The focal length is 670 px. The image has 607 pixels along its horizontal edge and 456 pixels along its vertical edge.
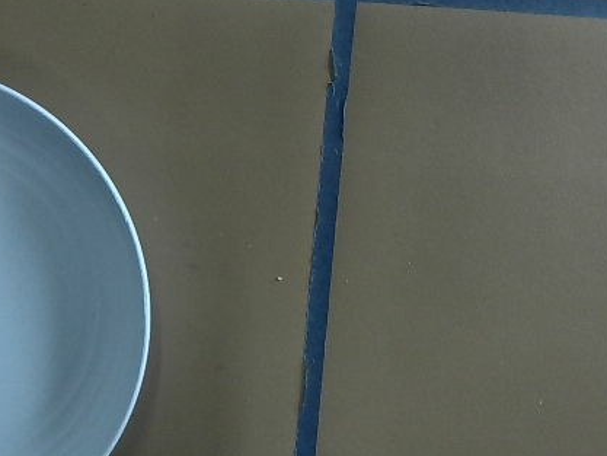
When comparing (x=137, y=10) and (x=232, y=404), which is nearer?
(x=137, y=10)

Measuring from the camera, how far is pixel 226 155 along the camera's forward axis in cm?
32.4

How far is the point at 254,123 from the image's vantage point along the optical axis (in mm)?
323

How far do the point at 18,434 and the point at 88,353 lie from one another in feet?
0.18

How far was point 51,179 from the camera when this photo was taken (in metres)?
0.32

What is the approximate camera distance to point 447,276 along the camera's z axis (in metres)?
0.33

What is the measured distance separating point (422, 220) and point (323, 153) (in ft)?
0.19

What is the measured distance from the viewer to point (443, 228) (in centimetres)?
32.8

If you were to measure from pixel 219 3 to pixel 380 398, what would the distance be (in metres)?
0.21

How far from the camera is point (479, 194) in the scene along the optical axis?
0.33m

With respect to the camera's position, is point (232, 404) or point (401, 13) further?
point (232, 404)

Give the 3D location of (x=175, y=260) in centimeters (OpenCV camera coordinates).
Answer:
(-6.3, 1.6, 33.0)

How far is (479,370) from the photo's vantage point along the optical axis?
0.34m

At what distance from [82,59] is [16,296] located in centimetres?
12.1

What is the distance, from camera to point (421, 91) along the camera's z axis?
1.053 ft

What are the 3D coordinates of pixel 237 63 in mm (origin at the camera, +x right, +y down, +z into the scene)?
(-32, -79, 319)

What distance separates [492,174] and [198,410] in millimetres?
184

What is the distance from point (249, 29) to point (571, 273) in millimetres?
193

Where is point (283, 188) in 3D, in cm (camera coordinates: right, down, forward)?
(-1.0, -1.9, 32.6)

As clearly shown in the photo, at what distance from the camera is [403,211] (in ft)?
1.07
